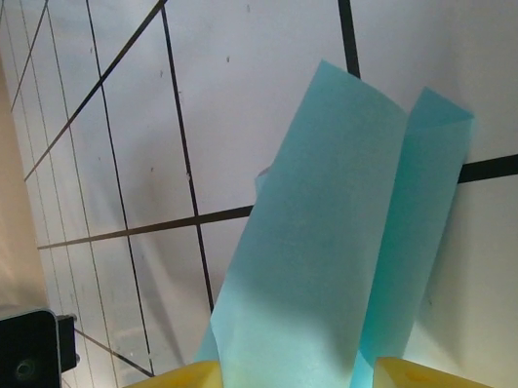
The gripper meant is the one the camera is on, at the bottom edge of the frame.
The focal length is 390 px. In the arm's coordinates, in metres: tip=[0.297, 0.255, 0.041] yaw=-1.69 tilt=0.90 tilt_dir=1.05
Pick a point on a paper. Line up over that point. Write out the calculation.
Paper: pixel (317, 244)
Going straight down, the gripper lands at: (296, 380)
Gap right in the picture ≈ 0.003 m
Gap up in the picture ≈ 0.033 m
Picture right, in the arm's axes = (cos(yaw), sin(yaw)) = (cos(-1.69), sin(-1.69)) = (-0.119, -0.993)
Picture up, in the arm's axes = (-sin(yaw), cos(yaw)) = (0.993, -0.119)
Move = gap right × picture right + gap up × picture up = 0.003 × (-0.119, -0.993) + 0.033 × (0.993, -0.119) = (0.032, -0.007) m
Target = tip + move = (0.297, 0.255) + (0.032, -0.007) = (0.329, 0.248) m
Length of the move = √(0.032² + (-0.007)²) = 0.033 m
Already lined up (within 0.02 m)? 0.033 ≥ 0.02, so no
